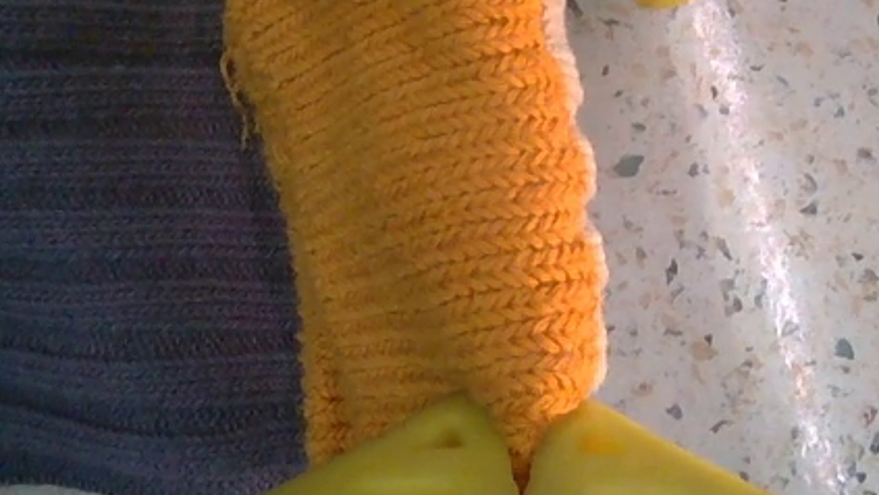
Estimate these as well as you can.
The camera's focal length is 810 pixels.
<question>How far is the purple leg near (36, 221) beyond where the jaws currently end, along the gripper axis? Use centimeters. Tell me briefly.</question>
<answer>That'd be 2.8 cm.</answer>
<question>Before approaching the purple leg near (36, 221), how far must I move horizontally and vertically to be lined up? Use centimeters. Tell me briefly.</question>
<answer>The move is 6.9 cm left and 1.3 cm up.</answer>
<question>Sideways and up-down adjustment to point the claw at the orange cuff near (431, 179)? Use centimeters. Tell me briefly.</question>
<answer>Move 1.0 cm left and 3.1 cm up to align with the orange cuff near (431, 179).</answer>
